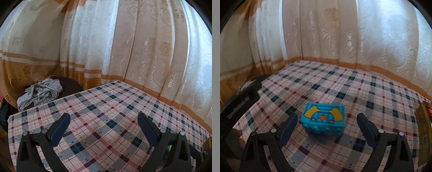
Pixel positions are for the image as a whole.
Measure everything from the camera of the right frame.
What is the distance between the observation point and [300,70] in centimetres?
35.3

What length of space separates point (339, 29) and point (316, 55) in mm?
190

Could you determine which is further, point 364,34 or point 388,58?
point 388,58

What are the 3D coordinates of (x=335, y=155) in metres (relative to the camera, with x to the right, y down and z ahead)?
(0.015, 0.108, 0.105)

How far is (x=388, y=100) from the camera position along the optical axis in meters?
0.196

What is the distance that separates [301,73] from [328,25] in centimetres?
24.8

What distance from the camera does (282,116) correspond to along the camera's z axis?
0.543ft

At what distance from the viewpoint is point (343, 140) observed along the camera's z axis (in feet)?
0.413

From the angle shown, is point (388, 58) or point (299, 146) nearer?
point (299, 146)

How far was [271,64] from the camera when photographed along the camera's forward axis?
514 millimetres

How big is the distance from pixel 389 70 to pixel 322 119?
0.351 meters

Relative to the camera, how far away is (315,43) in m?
0.358

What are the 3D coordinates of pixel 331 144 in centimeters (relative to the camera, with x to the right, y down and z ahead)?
(0.8, 9.5, 12.1)

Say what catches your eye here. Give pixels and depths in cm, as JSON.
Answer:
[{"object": "motion-blurred blue toy block", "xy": [324, 118], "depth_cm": 10.9}]

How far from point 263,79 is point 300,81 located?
640 millimetres

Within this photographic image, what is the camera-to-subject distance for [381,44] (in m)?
0.235

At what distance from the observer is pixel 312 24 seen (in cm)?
29.1

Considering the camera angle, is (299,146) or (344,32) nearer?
(299,146)
